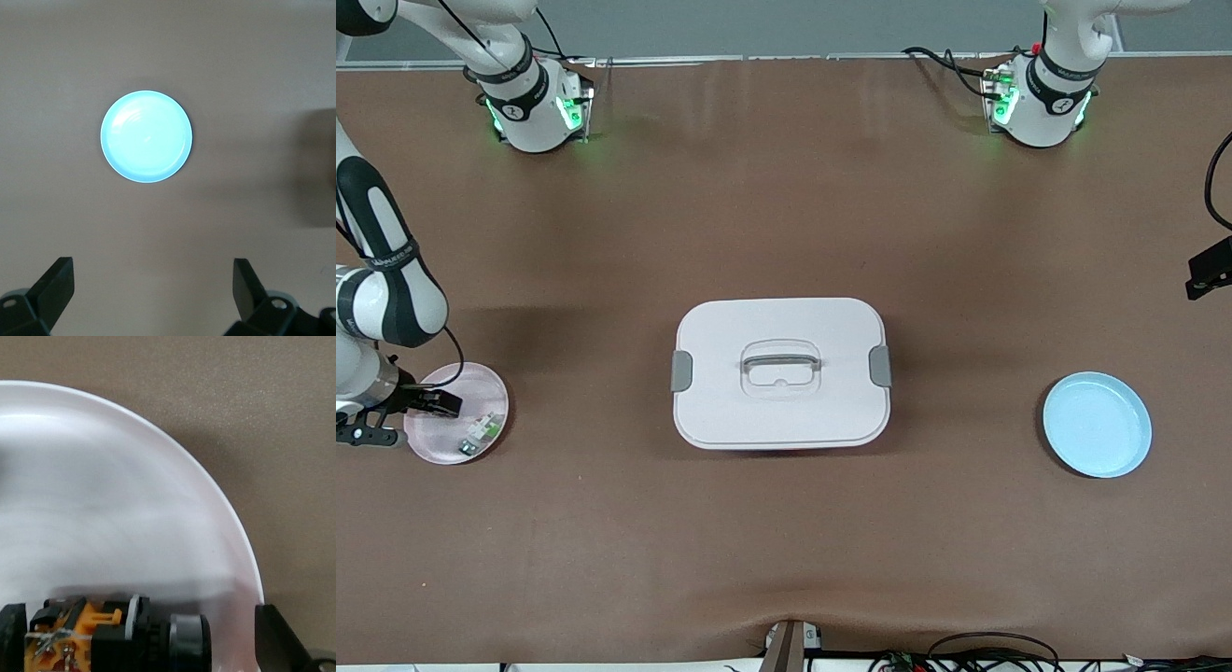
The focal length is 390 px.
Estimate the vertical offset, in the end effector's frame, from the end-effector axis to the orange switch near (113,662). Approximately 0.3 cm down.
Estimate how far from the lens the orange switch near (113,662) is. Roughly 13.3 cm from the viewpoint.
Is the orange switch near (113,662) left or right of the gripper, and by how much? 0.8 cm to the left or so.
